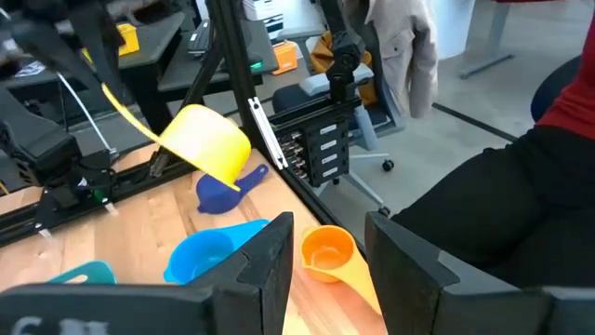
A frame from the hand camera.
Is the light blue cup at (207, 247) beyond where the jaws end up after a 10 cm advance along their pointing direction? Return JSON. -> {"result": true}
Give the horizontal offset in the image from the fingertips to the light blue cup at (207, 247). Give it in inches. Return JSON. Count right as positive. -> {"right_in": -5.4}
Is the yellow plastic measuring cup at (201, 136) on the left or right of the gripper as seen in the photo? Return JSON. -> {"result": "left"}
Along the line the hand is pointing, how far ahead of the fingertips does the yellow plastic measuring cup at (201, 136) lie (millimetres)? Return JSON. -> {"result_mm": 149}
